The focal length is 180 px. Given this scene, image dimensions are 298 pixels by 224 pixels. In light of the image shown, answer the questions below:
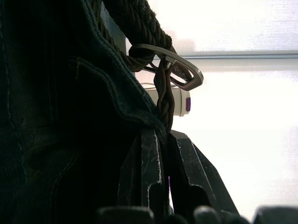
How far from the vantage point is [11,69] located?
84 mm

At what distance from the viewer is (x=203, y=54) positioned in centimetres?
77.3

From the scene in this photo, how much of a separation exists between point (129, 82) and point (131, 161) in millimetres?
43

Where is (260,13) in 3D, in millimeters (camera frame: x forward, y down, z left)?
(715, -388, -446)

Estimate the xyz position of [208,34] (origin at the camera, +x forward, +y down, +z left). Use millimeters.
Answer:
(759, -322, -252)

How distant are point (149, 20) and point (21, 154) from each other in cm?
9.9

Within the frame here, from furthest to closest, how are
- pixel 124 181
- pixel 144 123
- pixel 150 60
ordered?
pixel 150 60 → pixel 144 123 → pixel 124 181

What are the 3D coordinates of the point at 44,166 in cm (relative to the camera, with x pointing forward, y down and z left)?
(9.1, 2.8, 5.3)

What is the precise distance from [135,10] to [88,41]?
0.035m

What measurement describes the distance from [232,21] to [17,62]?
0.835m

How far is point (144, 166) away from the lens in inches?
2.55

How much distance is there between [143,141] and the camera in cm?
7.8

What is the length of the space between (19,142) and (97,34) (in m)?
0.065

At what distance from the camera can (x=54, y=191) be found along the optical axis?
8.8 centimetres

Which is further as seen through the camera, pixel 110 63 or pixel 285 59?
pixel 285 59

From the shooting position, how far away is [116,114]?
91 mm

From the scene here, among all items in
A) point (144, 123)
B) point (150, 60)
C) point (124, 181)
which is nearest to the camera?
point (124, 181)

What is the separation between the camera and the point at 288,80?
0.758 meters

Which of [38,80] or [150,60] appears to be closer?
[38,80]

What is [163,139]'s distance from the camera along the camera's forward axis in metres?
0.088

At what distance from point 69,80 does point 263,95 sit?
857 millimetres

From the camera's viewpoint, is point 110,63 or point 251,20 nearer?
point 110,63

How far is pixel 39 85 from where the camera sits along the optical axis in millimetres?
96
